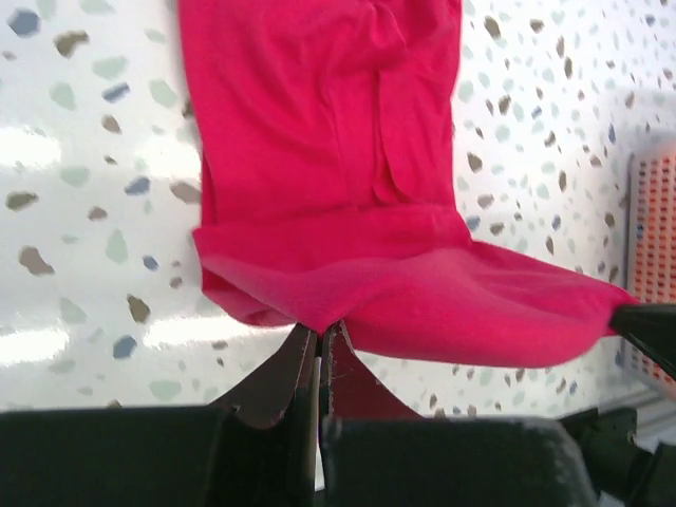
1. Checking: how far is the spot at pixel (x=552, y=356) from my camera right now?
roughly 0.193 m
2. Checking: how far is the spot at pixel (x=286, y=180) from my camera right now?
roughly 0.293 m
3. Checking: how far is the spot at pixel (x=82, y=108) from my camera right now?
roughly 0.244 m
